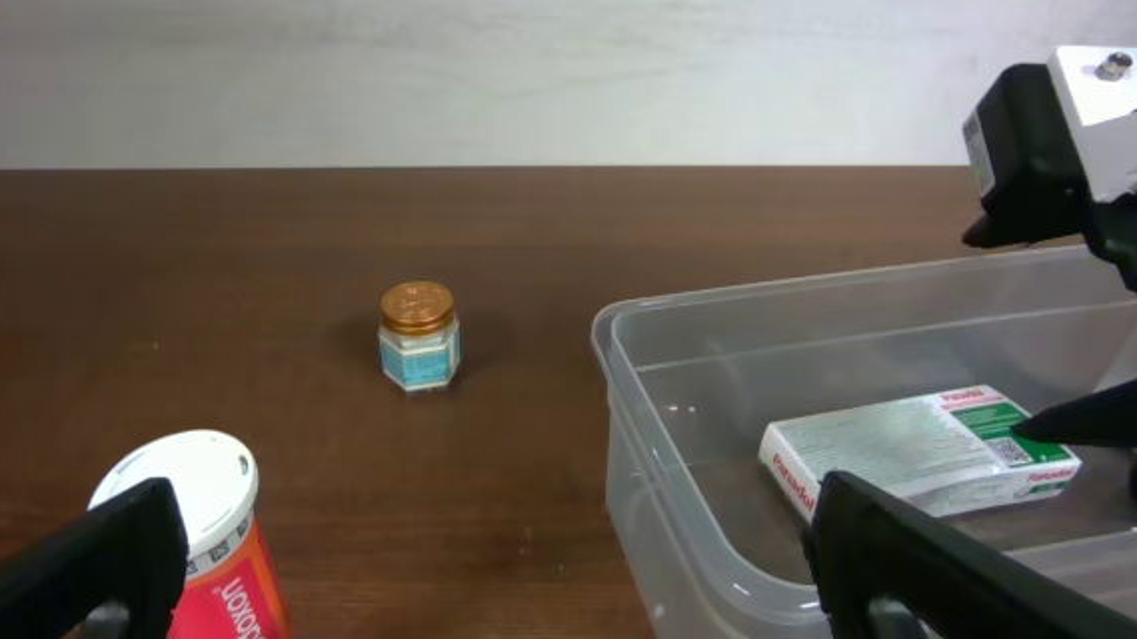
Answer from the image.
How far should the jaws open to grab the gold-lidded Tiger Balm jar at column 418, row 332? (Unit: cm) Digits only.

4.1

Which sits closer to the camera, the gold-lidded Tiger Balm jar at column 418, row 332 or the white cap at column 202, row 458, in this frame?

white cap

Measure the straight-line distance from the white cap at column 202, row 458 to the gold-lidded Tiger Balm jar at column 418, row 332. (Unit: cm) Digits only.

18.0

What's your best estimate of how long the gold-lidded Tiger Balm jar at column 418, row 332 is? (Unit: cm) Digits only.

6.0

